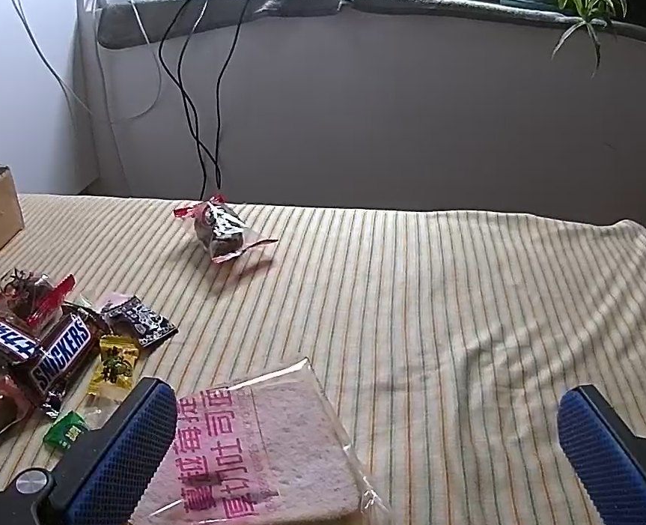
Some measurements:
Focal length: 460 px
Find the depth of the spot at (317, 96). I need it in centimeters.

66.7 centimeters

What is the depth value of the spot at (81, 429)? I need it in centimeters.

21.3 centimeters

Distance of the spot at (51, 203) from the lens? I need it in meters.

0.442 meters

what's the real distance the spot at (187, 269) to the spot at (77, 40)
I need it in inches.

23.6 inches

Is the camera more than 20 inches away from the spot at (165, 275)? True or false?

false

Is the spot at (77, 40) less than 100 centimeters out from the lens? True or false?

true

